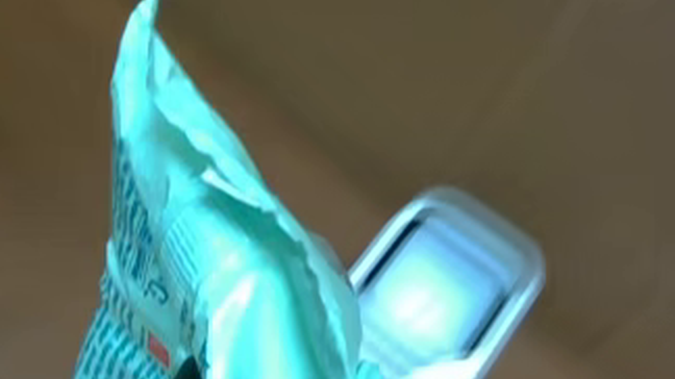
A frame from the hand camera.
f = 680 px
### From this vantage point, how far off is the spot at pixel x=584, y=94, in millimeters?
The spot at pixel x=584, y=94 sits about 397 millimeters away.

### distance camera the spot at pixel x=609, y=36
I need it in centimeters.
Approximately 37.2 centimeters.

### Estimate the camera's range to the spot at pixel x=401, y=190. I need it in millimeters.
Roughly 530 millimeters from the viewpoint.

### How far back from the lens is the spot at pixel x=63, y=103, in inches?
Approximately 20.0 inches.

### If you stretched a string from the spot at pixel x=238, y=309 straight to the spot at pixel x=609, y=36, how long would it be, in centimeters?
Straight line: 34.4 centimeters.

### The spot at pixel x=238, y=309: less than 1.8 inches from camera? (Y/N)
N.

